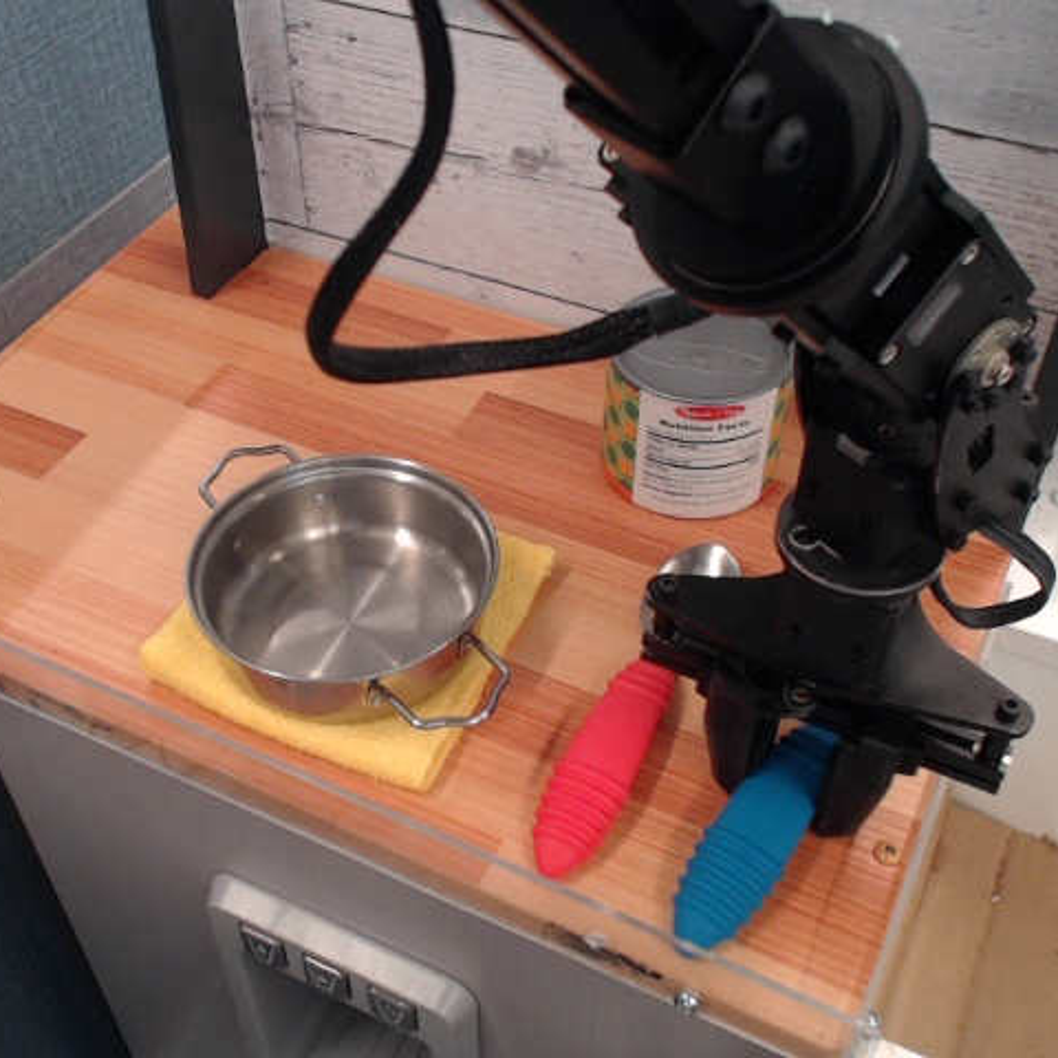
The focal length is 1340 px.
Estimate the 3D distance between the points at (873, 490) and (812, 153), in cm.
11.8
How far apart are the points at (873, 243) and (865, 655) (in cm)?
15.6
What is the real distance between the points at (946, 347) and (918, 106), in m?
0.062
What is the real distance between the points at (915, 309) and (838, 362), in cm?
1.7
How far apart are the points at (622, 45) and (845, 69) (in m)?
0.043
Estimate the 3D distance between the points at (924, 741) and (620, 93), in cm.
23.7
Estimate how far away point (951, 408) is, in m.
0.269
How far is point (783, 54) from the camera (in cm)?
18.2
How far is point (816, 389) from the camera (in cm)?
31.2
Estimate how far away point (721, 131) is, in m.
0.184
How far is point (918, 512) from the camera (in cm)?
30.4
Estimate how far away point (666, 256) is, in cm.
23.0
